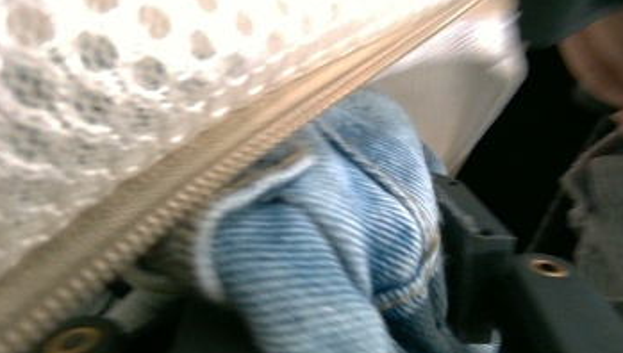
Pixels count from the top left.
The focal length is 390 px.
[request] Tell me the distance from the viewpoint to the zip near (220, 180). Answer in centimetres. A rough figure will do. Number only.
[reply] 7
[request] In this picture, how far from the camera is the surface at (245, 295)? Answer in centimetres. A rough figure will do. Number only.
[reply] 6
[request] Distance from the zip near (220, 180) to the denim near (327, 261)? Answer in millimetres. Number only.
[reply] 22
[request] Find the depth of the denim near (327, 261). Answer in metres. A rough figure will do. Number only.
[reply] 0.06
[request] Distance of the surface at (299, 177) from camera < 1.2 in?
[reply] No
